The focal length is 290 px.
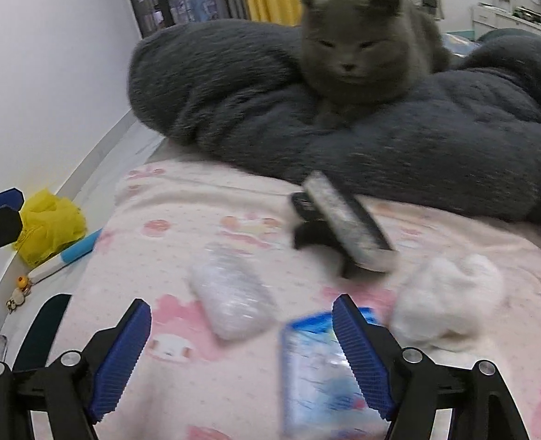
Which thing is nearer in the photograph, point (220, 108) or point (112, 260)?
point (112, 260)

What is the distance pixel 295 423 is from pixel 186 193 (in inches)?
8.45

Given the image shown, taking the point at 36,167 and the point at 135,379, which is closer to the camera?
the point at 135,379

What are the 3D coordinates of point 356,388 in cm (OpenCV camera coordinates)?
(4.3, 7.9, 11.5)

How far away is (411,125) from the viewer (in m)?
0.21

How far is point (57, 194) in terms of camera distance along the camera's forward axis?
106.2 centimetres

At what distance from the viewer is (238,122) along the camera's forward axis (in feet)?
0.89

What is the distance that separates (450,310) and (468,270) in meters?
0.02

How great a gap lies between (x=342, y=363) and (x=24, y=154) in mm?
1349

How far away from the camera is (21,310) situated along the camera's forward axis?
70.5cm

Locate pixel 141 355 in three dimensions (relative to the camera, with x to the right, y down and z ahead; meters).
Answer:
(-0.078, 0.085, 0.151)

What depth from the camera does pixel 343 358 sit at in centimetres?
12.9

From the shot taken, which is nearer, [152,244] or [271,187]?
[152,244]

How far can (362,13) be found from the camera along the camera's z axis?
17.7cm

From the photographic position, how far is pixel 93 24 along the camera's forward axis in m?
1.21

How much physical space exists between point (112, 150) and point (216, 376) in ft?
5.54

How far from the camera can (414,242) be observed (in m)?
0.20

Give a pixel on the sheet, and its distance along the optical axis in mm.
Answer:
(157, 420), 120 mm
